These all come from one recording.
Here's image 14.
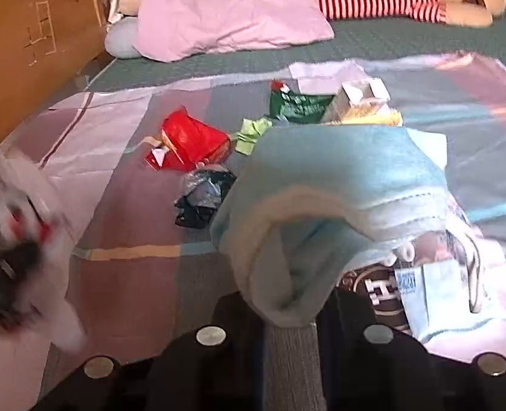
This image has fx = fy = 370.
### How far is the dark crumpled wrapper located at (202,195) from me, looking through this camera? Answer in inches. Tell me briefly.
It's 14.1 inches away.

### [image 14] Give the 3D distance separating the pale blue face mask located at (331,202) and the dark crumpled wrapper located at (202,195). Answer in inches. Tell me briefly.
11.5 inches or so.

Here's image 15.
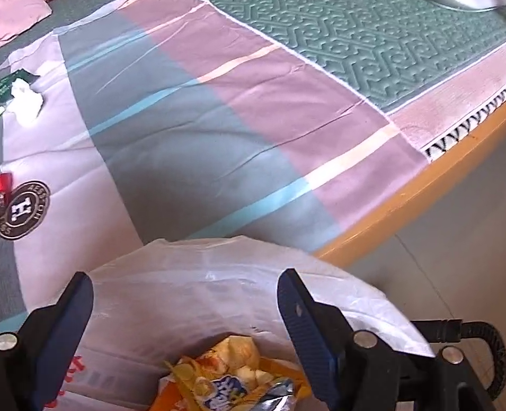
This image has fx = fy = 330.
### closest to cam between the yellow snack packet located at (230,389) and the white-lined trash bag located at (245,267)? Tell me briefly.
The white-lined trash bag sits closer.

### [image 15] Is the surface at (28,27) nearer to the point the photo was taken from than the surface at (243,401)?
no

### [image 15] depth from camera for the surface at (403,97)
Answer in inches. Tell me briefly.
The camera is 14.0 inches from the surface at (403,97).

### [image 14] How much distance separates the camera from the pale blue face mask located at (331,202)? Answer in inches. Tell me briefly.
Roughly 2.9 inches from the viewpoint.

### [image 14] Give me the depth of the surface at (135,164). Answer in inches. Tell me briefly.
Depth: 18.9 inches.

